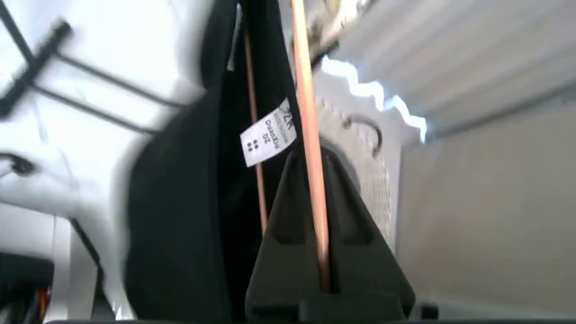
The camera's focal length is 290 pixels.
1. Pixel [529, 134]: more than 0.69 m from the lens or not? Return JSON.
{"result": true}
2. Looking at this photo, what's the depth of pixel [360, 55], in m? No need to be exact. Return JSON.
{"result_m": 1.45}
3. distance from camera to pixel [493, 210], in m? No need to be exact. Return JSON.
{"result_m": 1.15}
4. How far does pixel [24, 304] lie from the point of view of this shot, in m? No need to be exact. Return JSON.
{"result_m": 0.63}
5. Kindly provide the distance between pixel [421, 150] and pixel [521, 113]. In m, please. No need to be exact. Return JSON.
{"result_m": 0.47}
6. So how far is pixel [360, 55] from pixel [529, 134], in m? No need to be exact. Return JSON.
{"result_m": 0.80}
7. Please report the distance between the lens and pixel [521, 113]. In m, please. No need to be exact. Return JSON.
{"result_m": 1.21}
